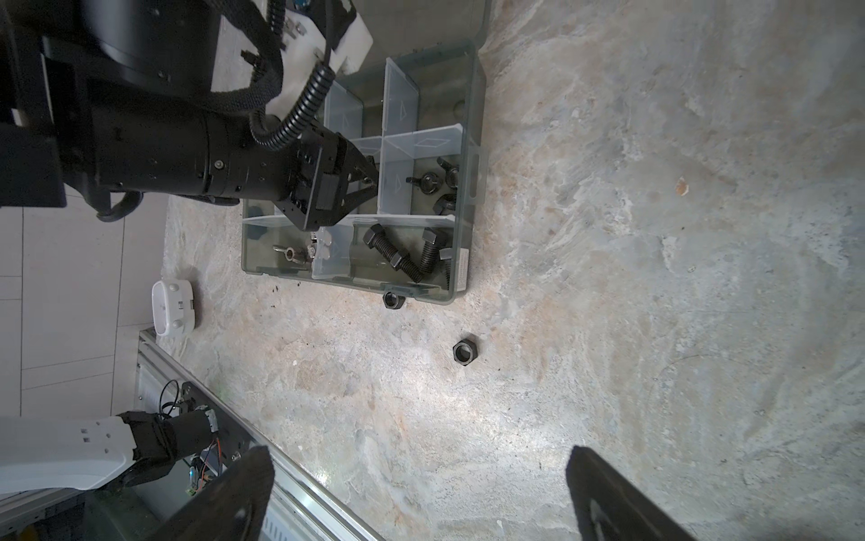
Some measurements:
1. Could you estimate how far the screws seen at [397, 255] is from the fingertips of the gripper?
Approximately 229 millimetres
